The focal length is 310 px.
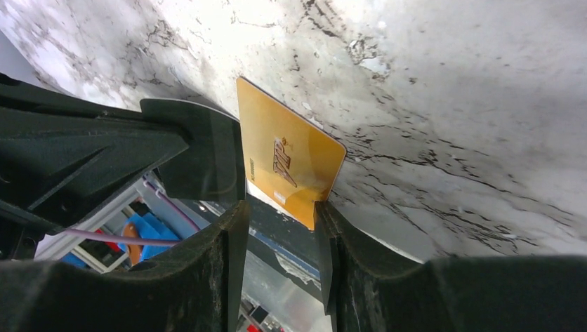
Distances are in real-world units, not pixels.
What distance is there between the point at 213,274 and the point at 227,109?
0.088 m

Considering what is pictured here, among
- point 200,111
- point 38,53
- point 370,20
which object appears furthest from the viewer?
point 38,53

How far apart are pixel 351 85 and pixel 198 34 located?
7.1cm

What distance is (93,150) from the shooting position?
151 mm

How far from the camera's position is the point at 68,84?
399 millimetres

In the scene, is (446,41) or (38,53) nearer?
(446,41)

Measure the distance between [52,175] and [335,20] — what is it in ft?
0.510

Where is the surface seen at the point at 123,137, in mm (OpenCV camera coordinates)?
(-84, -14, 152)

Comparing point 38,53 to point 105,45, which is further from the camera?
point 38,53

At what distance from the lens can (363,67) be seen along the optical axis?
0.267 feet

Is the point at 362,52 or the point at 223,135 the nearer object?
the point at 362,52

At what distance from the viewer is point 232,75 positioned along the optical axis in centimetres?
12.6

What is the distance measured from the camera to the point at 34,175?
5.82 inches

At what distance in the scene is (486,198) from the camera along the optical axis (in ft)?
0.274

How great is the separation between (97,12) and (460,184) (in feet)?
0.681

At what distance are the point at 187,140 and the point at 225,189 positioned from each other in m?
0.047

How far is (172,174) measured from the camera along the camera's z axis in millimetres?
192

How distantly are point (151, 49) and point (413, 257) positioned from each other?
0.165m

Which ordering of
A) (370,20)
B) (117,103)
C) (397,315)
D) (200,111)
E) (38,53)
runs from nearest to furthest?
(397,315) < (370,20) < (200,111) < (117,103) < (38,53)

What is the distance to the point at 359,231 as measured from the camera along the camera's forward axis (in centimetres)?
10.0

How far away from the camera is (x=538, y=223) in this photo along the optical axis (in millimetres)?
77

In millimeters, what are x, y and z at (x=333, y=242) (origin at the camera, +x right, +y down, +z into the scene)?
(13, 24, 96)

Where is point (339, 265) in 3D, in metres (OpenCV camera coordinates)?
(0.013, 0.029, 0.088)
